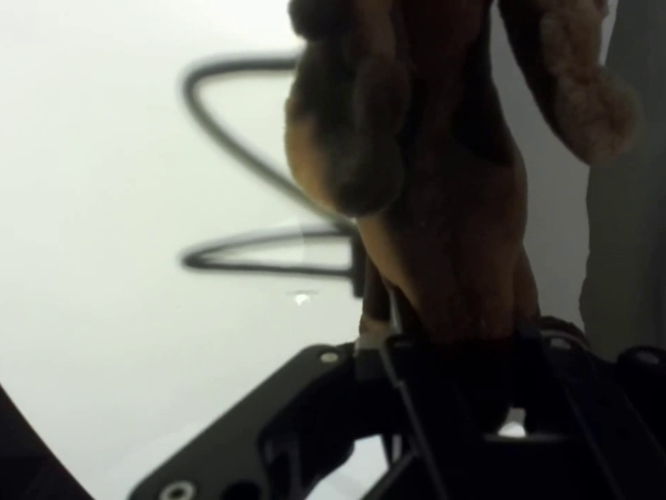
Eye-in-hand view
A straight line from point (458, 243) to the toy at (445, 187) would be 1.5 cm long.
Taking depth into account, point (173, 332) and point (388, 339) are 16.9 cm apart.
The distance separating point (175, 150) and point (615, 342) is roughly 21.8 cm.
